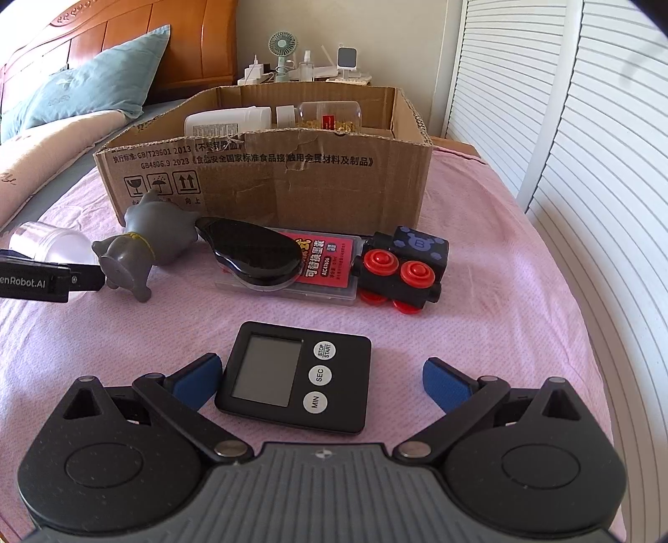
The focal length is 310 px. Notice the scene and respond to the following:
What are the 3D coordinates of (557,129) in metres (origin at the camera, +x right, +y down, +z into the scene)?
(0.420, -0.280, 0.383)

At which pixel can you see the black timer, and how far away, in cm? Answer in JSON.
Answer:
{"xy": [294, 378], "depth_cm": 14.0}

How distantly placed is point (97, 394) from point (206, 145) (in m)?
0.165

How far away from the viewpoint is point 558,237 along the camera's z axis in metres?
0.418

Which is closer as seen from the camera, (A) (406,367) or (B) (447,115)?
(A) (406,367)

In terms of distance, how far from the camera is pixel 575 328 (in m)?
0.162

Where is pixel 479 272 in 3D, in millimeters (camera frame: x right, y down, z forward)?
(113, -10, 205)

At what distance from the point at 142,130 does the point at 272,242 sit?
19.2 cm

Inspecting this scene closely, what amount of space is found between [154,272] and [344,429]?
167 millimetres

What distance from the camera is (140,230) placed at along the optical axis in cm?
17.4

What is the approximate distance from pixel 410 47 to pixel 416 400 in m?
1.319

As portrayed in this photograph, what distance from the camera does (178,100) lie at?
0.937 m

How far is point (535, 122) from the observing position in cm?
49.6

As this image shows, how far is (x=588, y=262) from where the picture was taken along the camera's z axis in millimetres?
340

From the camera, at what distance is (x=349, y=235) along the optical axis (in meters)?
0.215

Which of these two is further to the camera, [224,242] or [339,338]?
[224,242]

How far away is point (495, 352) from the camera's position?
15.9 centimetres

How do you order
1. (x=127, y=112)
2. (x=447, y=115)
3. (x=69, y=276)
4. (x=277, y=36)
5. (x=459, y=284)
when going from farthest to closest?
(x=447, y=115)
(x=277, y=36)
(x=127, y=112)
(x=459, y=284)
(x=69, y=276)
